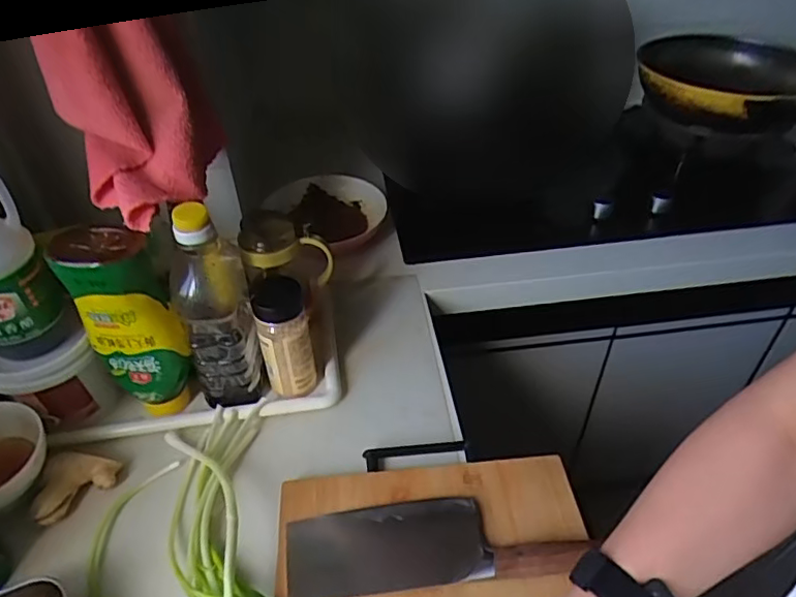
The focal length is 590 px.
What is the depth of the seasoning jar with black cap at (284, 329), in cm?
68.0
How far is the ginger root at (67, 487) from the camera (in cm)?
61.7
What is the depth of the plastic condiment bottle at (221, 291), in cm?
64.4
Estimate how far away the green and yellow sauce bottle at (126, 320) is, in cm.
63.3
